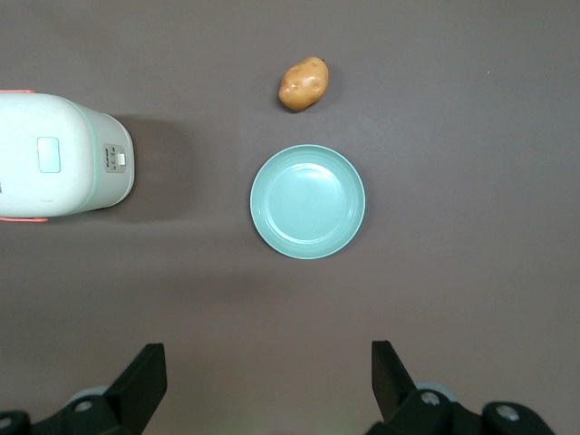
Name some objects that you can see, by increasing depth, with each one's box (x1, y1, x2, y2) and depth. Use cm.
- white rice cooker: [0, 90, 134, 221], 44.1 cm
- brown potato: [278, 57, 329, 111], 55.4 cm
- light blue plate: [250, 145, 365, 259], 61.9 cm

